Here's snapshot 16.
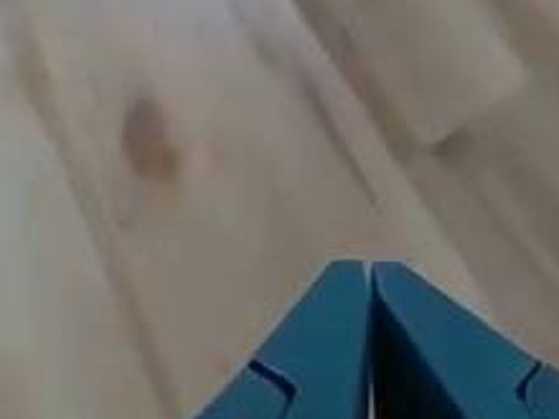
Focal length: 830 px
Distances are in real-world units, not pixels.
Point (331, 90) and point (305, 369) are 7.1 in apart.
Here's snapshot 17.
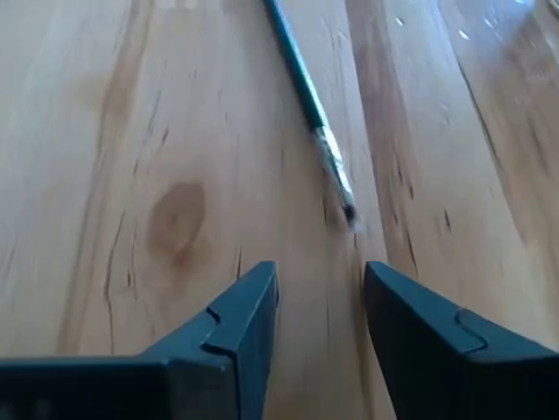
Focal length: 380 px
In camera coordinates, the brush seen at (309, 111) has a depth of 4.9 in.
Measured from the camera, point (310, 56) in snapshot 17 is 5.5 in away.
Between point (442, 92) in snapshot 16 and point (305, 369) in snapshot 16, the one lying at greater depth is point (442, 92) in snapshot 16.
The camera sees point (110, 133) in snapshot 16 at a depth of 10.8 in.
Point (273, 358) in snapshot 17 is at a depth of 3.6 in.
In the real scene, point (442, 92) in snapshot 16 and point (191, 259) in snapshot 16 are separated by 3.5 in, point to point.
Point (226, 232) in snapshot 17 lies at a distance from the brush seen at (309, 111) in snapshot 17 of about 1.9 in.
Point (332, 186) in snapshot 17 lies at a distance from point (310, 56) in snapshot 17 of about 2.2 in.
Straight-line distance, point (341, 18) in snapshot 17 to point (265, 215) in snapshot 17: 3.7 in.
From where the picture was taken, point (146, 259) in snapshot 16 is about 10.0 in away.
